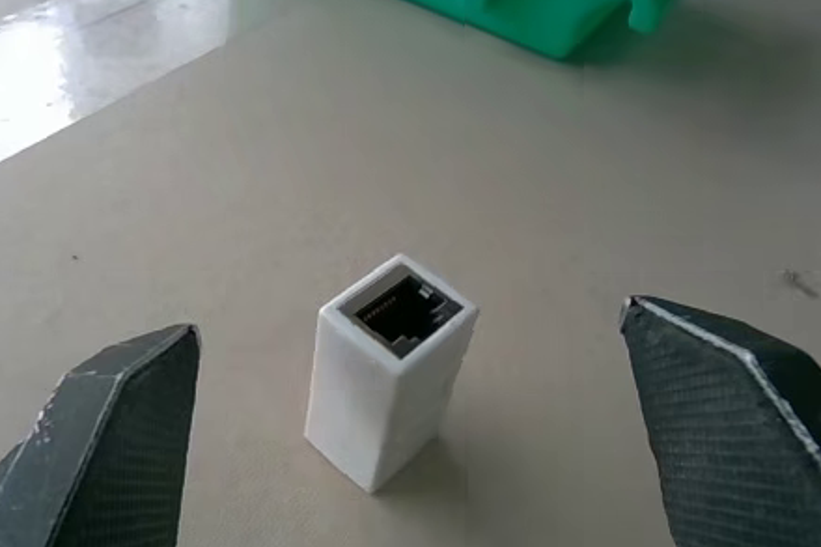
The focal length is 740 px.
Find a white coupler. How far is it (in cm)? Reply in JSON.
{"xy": [387, 366], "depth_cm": 10.7}
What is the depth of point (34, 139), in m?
0.194
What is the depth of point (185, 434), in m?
0.107
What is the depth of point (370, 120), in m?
0.214
